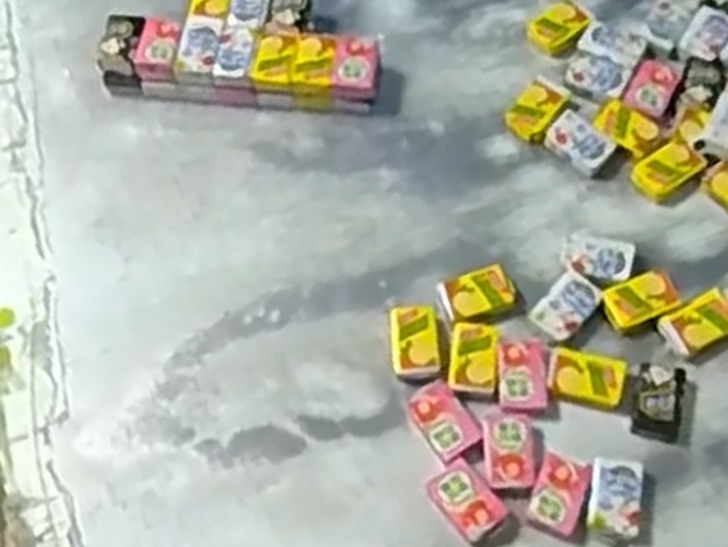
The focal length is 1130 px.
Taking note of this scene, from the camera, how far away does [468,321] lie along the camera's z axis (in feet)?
1.396

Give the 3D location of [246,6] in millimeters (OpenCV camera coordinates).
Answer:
(-51, -116, 486)

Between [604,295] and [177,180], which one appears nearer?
[604,295]

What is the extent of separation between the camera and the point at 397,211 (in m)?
0.457

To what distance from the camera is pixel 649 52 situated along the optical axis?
1.565 feet

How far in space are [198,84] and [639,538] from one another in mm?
252

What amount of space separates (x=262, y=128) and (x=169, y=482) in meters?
0.153

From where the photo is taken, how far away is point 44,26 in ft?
1.688

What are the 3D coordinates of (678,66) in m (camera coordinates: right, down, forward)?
(0.134, -0.088, 0.472)

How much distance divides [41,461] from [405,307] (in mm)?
143

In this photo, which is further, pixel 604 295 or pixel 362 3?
pixel 362 3

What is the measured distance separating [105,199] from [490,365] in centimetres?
17.3

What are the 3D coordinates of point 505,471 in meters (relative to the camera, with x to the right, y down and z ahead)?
(0.049, 0.069, 0.399)

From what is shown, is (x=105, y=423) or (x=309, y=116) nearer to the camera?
(x=105, y=423)

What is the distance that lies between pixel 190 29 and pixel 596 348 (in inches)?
8.54

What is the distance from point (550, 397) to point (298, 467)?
94 mm

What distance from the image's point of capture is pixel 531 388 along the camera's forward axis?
41.4 cm

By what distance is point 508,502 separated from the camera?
39.6cm

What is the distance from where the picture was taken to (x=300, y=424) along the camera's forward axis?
1.369 feet

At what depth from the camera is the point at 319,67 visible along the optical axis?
18.53 inches

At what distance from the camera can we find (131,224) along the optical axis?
0.461 metres
